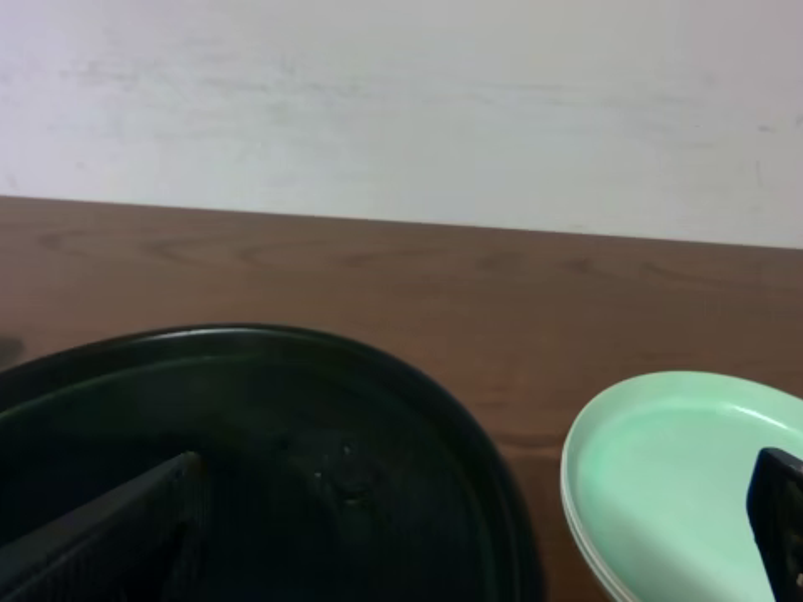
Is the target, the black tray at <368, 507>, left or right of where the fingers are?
left

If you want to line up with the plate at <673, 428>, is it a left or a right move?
right

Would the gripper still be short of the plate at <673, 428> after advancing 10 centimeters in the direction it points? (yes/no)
yes

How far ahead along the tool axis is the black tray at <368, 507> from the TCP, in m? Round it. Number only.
0.14

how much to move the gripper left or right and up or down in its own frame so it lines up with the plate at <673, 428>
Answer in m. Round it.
right 0.12, then down 0.14

